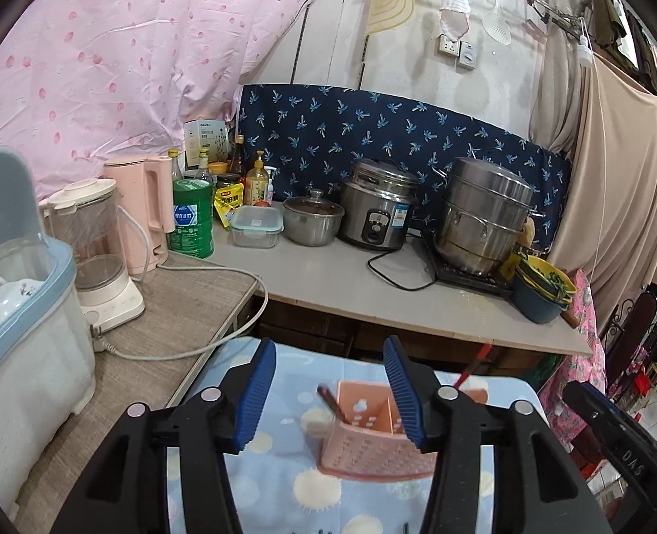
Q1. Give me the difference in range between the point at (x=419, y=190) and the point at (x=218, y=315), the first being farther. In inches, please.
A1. 22.2

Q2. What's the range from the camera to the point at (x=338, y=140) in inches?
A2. 37.2

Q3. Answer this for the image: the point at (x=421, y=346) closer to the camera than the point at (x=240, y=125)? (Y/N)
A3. Y.

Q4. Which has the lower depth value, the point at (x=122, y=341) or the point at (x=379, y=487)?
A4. point at (x=379, y=487)

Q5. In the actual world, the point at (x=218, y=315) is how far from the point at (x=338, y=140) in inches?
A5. 31.5

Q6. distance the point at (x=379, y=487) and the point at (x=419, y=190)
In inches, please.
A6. 38.7

